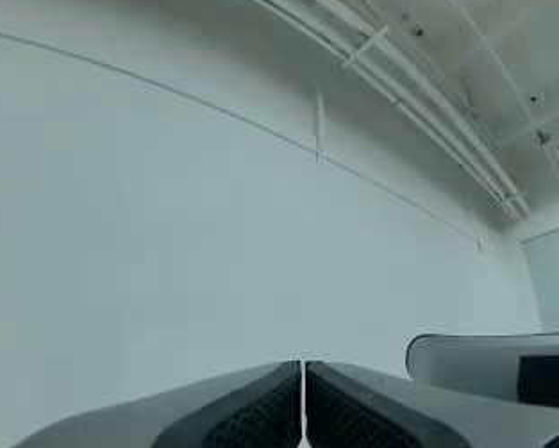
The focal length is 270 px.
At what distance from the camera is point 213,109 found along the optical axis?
1174 millimetres

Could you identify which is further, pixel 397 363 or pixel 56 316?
pixel 397 363

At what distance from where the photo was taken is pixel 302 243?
1187 mm

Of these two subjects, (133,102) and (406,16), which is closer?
(133,102)

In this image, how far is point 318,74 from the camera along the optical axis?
1.760m

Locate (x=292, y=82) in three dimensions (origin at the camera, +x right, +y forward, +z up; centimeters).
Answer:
(6.7, 155.2, 86.8)

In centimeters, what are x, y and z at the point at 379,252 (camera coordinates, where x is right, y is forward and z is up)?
(56.6, 145.3, -16.1)

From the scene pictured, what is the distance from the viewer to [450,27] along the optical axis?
184.0 centimetres

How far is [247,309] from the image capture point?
3.114 feet

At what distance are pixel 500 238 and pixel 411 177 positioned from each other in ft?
7.284

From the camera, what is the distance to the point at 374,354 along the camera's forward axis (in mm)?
1176

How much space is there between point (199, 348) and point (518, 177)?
14.155 ft

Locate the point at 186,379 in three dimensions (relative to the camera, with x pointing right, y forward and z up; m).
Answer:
(-0.296, 0.749, -0.481)

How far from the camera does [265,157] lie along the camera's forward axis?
48.87 inches

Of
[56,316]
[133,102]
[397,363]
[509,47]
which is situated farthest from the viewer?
[509,47]

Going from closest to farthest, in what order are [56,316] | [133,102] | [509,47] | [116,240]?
1. [56,316]
2. [116,240]
3. [133,102]
4. [509,47]

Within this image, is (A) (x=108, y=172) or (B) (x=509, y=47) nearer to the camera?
(A) (x=108, y=172)

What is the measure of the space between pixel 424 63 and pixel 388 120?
21.69 inches

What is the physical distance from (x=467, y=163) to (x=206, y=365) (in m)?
2.591

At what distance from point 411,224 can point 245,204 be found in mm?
1246

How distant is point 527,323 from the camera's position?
2.416 m

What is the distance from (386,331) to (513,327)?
2495mm

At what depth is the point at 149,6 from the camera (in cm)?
117.1
